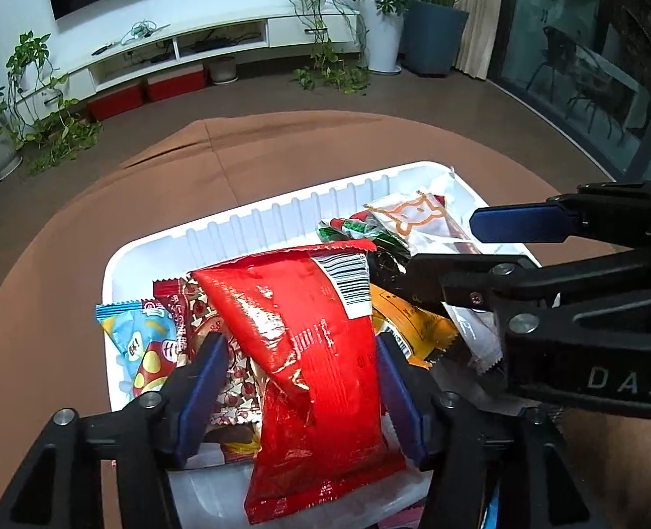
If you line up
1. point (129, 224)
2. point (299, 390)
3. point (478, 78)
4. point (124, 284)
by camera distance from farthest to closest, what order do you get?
point (478, 78) → point (129, 224) → point (124, 284) → point (299, 390)

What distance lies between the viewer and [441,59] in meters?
1.990

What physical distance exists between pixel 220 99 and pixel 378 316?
1.811m

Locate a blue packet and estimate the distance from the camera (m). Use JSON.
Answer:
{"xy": [143, 339], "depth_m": 0.144}

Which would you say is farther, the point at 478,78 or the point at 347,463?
the point at 478,78

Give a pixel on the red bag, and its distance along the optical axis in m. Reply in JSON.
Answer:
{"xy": [308, 365], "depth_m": 0.114}

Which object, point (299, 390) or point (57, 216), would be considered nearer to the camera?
point (299, 390)

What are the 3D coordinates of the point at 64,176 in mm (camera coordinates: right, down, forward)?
(-1309, -452, 1118)

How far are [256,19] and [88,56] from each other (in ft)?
3.473

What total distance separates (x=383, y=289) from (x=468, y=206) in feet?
0.417

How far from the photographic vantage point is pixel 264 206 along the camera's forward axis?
0.233m

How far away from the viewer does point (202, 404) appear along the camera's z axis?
0.270 feet

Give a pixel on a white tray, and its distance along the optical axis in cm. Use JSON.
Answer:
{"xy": [259, 219], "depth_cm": 23.4}

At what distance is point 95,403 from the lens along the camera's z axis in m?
0.155

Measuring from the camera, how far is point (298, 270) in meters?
0.138

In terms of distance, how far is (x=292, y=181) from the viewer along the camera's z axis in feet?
0.925

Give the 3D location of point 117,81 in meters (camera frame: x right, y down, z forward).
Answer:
(-1.198, -1.092, 1.298)

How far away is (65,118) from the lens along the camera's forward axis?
3.909 ft

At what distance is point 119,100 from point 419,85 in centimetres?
202.8

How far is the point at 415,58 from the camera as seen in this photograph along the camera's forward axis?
1.997m
